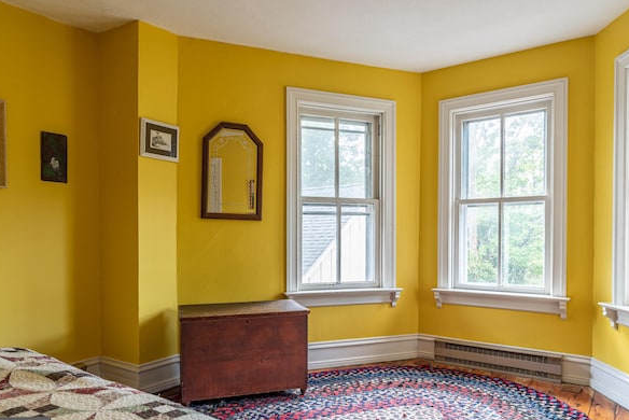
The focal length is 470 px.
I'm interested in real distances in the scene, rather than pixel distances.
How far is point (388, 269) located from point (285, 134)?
1427mm

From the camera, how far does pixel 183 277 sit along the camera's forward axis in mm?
3385

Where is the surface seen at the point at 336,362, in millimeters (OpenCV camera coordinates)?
(179, 1232, 3755)

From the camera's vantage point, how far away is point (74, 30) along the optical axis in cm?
320

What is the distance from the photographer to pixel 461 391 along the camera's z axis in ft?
10.4

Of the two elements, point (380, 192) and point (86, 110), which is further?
point (380, 192)

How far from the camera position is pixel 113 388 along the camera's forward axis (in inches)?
61.9

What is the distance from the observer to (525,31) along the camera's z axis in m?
3.22

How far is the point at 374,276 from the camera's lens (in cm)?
399

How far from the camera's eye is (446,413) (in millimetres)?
2795

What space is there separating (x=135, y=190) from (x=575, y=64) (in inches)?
127

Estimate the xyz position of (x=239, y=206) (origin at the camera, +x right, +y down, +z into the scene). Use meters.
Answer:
(-0.57, -0.03, 3.52)

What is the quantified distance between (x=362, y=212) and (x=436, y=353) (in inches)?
53.2

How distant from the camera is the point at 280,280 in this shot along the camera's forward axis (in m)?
3.66

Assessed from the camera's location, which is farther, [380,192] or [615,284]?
[380,192]

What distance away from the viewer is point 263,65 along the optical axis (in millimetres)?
3613

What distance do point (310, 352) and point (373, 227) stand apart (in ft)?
3.79

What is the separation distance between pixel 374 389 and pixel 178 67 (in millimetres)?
2665

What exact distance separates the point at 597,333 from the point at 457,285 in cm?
105

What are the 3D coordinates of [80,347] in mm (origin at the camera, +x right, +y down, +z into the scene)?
(-1600, 938, 3197)
